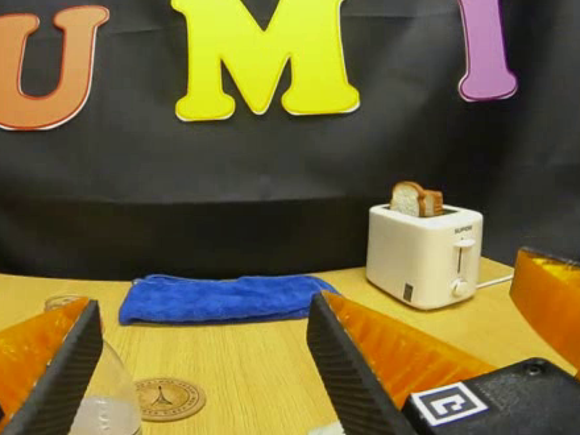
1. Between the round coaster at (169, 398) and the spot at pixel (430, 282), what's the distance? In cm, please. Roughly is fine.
37
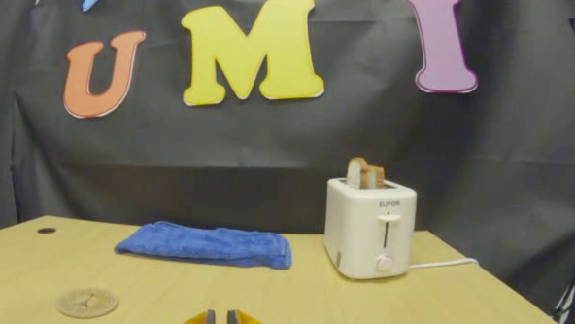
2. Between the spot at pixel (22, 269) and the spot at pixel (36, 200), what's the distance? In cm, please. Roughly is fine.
60
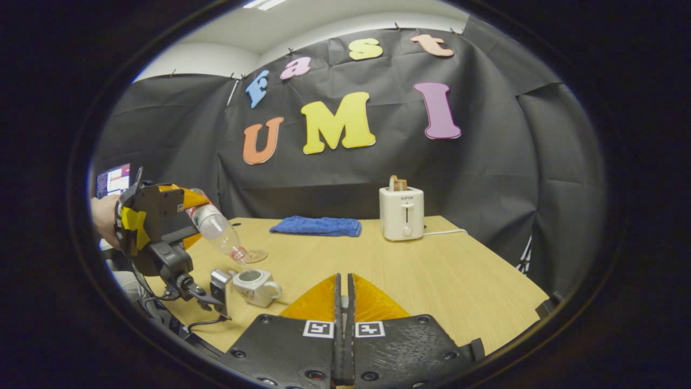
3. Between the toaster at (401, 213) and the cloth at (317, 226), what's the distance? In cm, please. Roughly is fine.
34
